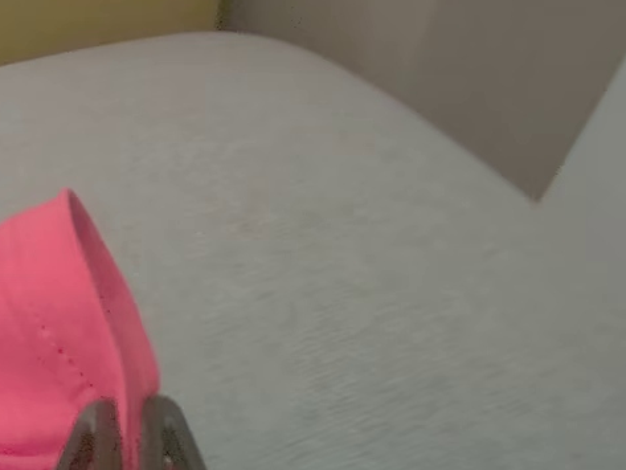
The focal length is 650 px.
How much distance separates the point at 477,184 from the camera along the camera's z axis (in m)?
0.326

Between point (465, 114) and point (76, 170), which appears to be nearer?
point (76, 170)

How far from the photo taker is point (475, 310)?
0.259 m

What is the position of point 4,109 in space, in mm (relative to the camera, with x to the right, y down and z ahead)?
(-151, -66, 315)

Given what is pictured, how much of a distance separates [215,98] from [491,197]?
138 mm

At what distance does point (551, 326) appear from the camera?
0.259m

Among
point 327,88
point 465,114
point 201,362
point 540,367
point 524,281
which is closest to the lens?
point 201,362

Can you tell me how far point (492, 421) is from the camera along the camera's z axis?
0.221m

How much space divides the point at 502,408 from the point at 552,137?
0.469m

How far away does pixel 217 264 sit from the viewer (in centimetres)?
25.0

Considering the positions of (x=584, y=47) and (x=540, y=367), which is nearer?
(x=540, y=367)

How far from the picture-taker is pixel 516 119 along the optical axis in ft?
1.940

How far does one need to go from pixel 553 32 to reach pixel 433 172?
0.262m

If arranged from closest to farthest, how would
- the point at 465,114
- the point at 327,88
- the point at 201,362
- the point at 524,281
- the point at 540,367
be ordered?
the point at 201,362
the point at 540,367
the point at 524,281
the point at 327,88
the point at 465,114

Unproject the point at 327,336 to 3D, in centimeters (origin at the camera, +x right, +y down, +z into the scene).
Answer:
(0.5, 3.5, 23.4)

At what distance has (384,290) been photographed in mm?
258

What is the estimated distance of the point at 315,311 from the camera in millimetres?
241

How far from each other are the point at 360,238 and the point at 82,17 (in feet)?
0.994

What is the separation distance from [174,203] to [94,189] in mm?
34

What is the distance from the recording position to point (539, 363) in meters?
0.244

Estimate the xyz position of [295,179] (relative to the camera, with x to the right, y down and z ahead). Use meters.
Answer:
(-0.008, -0.024, 0.303)

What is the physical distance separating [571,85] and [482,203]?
34.0 cm

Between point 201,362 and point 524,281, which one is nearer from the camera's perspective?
point 201,362
